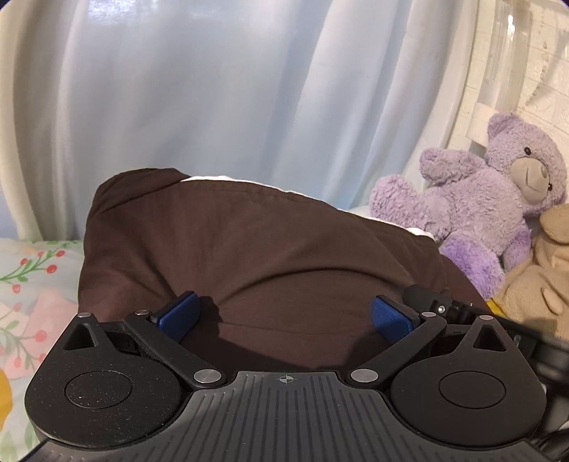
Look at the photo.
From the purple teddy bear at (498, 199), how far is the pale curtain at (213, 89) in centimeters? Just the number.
49.8
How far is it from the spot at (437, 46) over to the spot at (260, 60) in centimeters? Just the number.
38.3
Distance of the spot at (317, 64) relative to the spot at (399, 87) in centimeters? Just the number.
18.2
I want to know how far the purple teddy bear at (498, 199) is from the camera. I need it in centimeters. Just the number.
33.8
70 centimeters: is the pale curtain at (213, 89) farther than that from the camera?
No
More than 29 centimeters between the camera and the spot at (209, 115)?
Yes
